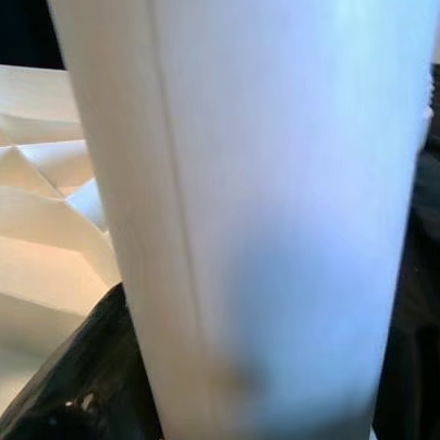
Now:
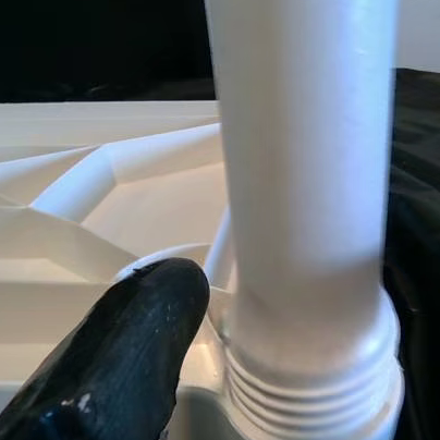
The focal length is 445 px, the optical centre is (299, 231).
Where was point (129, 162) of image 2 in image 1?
hidden
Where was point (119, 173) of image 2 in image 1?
hidden
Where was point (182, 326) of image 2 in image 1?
on the gripper
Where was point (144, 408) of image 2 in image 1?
on the gripper
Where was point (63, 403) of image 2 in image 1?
on the gripper
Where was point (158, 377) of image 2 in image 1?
on the gripper
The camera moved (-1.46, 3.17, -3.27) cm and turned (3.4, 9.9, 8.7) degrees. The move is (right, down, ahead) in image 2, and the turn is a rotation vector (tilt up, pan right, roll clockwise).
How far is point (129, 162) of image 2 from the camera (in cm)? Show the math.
Same point in image 1: hidden, so can't triangulate
Depth ≈ 29.5 cm
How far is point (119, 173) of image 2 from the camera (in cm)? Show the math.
Same point in image 1: hidden, so can't triangulate
Depth ≈ 29.2 cm
